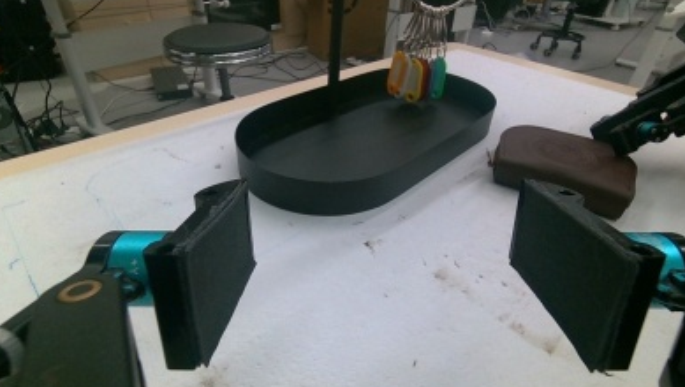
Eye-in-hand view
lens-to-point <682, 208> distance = 12.0 inches
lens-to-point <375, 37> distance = 101.2 inches
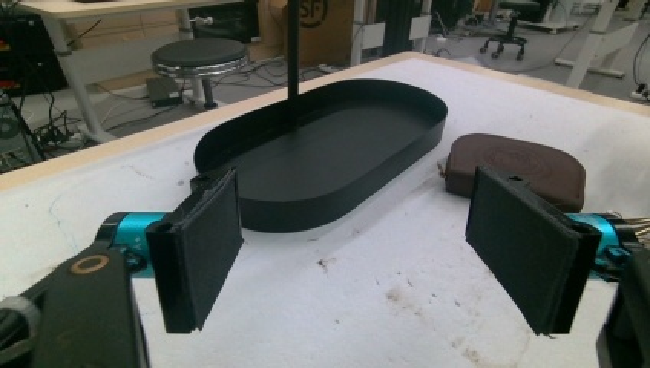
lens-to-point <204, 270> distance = 3.0 inches
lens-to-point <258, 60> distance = 107.2 inches
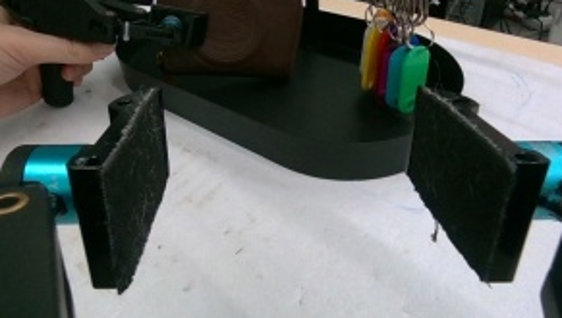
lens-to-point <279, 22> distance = 12.2 inches
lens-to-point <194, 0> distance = 11.9 inches
